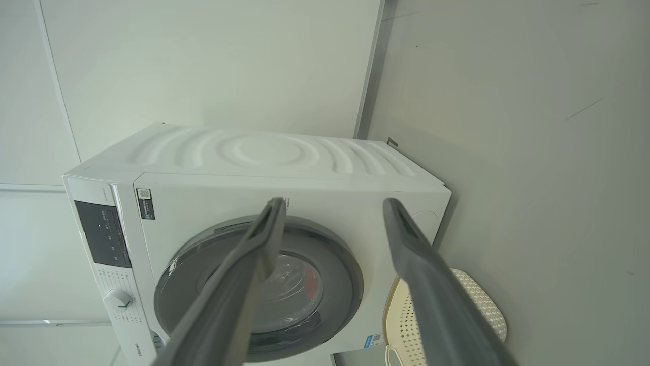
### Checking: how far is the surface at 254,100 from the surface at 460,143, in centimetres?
From the surface at 254,100 to the surface at 460,143 it is 68.2 cm.

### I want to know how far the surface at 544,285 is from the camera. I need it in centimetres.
From the lens, the surface at 544,285 is about 38.1 cm away.

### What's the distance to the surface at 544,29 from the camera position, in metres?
Seen from the camera, the surface at 544,29 lies at a depth of 0.393 m.

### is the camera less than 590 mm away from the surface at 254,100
no

